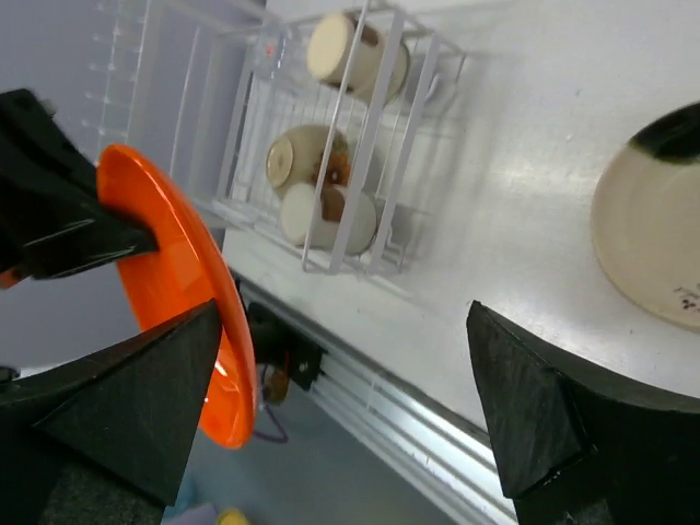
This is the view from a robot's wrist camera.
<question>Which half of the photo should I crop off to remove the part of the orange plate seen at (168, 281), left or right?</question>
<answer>left</answer>
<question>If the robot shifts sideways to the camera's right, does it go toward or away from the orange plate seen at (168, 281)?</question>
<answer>away from</answer>
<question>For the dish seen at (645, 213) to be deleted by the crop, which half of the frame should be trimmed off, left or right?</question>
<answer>right</answer>
